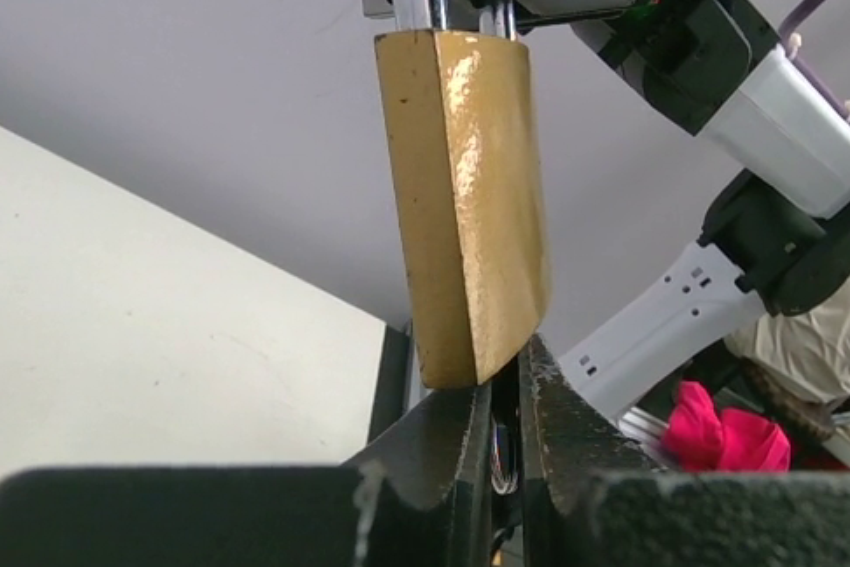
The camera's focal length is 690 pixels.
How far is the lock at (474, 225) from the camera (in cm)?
10.2
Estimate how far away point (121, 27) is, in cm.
65.4
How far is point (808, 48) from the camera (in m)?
0.693
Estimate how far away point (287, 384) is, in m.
0.617
